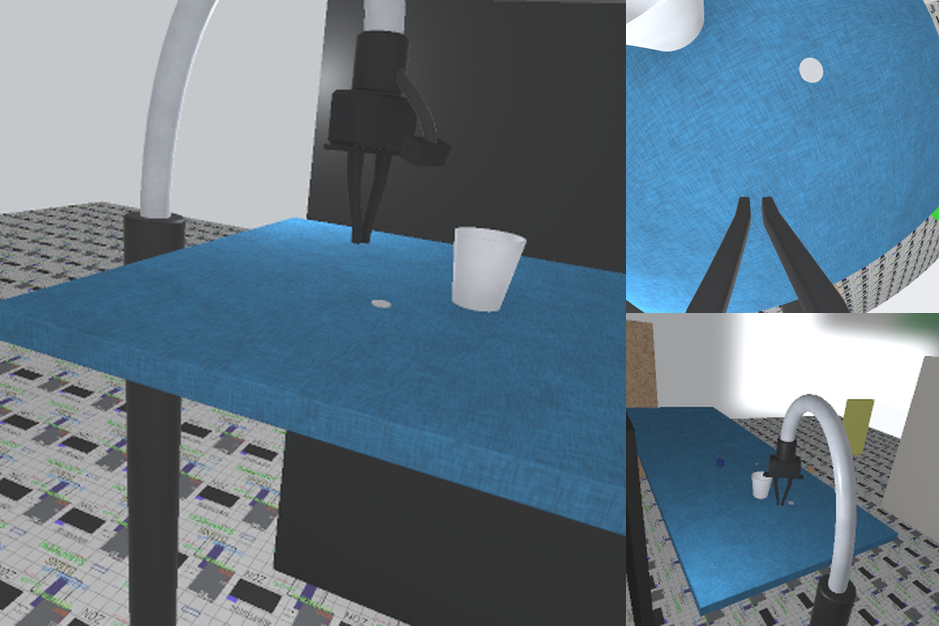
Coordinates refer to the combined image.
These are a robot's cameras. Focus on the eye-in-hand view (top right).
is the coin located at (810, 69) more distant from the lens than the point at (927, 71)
no
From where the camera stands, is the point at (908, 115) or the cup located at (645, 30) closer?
the cup located at (645, 30)
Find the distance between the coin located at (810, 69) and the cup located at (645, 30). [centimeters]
12.0 cm
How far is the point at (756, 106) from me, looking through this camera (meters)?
0.139 m
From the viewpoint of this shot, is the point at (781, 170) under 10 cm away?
no
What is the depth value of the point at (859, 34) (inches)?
5.5 in
